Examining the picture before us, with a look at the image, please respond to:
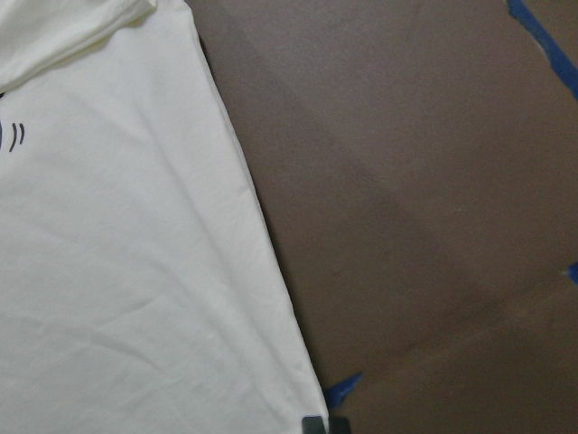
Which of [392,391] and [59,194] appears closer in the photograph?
[392,391]

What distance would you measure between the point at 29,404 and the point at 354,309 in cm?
21.1

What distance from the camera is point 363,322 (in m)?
0.23

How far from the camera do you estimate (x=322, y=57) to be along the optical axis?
263mm

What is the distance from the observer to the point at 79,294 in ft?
0.88

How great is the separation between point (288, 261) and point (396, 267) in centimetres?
6.1

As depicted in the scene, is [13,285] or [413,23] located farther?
[13,285]

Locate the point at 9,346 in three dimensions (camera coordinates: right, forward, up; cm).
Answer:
(-18.3, 27.1, -8.5)

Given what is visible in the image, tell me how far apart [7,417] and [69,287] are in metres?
0.09

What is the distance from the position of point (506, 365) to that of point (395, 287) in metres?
0.07

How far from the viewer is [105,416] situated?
9.76 inches

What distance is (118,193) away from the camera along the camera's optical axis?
0.898ft

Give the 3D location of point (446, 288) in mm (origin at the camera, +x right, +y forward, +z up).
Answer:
(83, 222, -39)

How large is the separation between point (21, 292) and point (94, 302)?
57 mm

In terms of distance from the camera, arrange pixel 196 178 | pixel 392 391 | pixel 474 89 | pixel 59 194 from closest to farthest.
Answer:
pixel 392 391
pixel 474 89
pixel 196 178
pixel 59 194

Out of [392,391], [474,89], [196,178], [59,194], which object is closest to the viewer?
[392,391]

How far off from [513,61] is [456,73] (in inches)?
1.23

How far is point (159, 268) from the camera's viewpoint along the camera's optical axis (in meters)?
0.26

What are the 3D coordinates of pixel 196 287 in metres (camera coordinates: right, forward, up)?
(-0.056, 0.251, -0.043)

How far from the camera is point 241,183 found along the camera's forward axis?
0.835 feet

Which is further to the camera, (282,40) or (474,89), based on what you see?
(282,40)

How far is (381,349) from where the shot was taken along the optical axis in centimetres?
22.3

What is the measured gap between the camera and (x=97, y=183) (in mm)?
279
